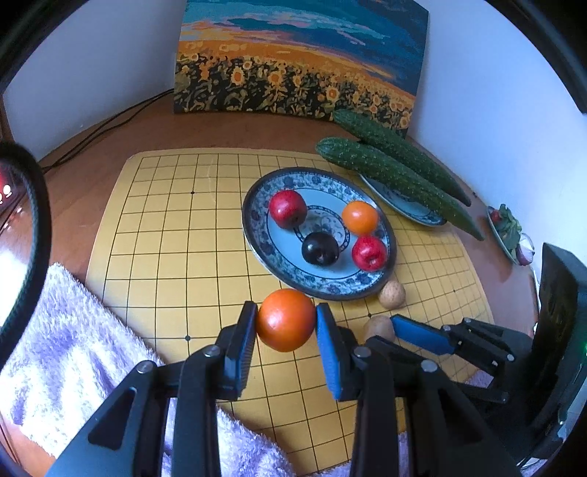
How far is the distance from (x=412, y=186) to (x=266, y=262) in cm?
19.4

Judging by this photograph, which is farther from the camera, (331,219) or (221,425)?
(331,219)

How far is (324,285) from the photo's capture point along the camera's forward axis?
171mm

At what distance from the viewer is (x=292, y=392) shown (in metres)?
0.13

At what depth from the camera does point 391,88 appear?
1.112 feet

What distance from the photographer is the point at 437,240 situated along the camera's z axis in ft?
0.83

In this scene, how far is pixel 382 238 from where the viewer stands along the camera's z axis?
0.694 ft

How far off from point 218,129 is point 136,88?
0.692 ft

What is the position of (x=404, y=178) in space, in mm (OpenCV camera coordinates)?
(138, -83, 222)

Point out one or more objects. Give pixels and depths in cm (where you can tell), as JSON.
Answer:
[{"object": "fruit plate", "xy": [257, 242], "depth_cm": 17.1}, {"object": "yellow grid mat", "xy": [176, 257], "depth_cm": 16.1}, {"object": "small dish", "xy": [502, 241]}]

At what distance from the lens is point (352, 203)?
0.637 feet

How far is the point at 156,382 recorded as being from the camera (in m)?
0.06

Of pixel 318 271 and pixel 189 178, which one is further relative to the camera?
pixel 189 178

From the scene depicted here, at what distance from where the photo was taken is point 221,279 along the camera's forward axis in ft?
0.53

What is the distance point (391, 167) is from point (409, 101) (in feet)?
1.07

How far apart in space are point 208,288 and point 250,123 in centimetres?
26.8

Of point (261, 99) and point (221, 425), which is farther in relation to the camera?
point (261, 99)

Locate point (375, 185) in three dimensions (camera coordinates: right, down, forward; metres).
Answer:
(0.119, -0.083, 0.266)
